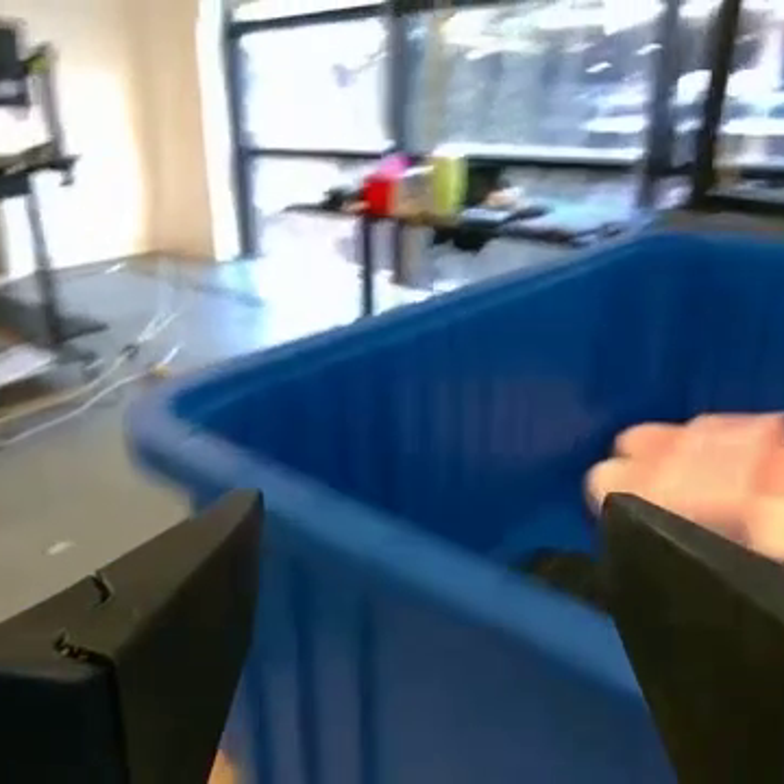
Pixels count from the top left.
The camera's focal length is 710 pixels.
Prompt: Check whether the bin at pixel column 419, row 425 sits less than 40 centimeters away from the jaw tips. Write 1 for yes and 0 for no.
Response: 1

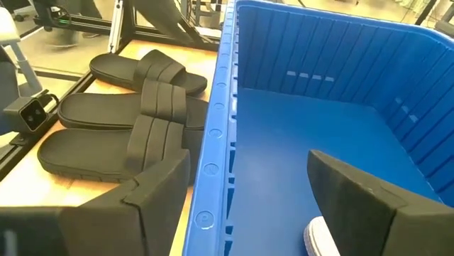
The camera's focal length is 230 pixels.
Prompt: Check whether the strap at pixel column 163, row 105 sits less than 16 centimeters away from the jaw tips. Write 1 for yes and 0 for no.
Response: 0

